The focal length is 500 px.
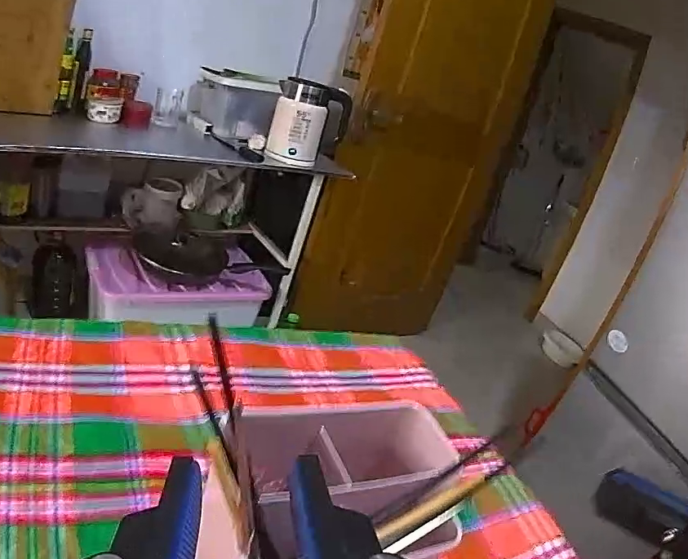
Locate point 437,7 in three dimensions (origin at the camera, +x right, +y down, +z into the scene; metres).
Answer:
(0.343, -0.901, 1.479)

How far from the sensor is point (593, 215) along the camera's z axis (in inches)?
109.68

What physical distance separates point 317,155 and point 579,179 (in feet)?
10.368

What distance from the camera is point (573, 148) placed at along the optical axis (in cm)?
374.8

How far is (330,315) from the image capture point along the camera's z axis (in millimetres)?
1942

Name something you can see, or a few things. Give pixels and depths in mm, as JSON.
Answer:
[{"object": "pink divided utensil holder", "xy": [337, 464], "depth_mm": 288}, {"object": "kettle", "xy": [300, 117], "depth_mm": 1320}, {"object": "steel counter", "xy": [133, 146], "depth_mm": 1130}, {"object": "wooden door", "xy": [427, 97], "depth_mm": 1650}]

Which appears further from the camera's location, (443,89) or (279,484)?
(443,89)

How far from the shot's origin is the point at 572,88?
3.251 meters

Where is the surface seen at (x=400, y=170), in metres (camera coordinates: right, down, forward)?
(0.207, -0.385, 1.753)

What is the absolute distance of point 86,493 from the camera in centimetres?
30.8

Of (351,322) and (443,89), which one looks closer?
(443,89)

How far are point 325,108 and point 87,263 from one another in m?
0.834

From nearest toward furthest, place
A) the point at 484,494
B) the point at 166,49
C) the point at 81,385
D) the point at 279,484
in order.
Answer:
the point at 279,484, the point at 81,385, the point at 484,494, the point at 166,49

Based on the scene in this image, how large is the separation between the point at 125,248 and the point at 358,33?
116.3 centimetres

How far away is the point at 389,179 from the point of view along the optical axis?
1746 millimetres

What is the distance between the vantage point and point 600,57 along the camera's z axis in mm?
2914

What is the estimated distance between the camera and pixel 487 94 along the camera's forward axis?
5.927ft

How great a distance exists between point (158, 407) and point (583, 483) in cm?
111.7
